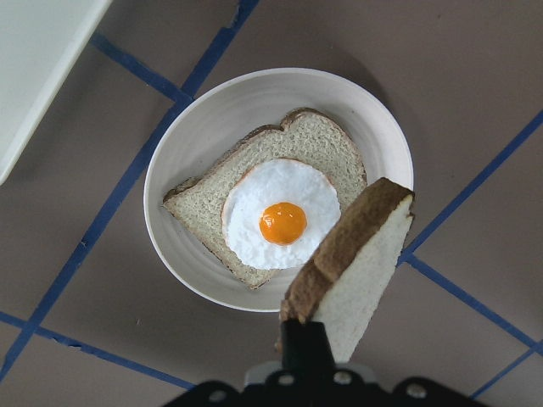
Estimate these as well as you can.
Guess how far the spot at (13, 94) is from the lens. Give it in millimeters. Approximately 249 millimeters.
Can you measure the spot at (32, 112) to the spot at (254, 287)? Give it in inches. Approximately 7.9 inches.
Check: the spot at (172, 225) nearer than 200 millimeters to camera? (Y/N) N.
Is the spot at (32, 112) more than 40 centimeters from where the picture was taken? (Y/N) N.
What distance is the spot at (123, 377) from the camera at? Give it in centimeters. Approximately 37.9 centimeters.
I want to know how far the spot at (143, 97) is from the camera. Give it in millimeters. Approximately 265 millimeters.
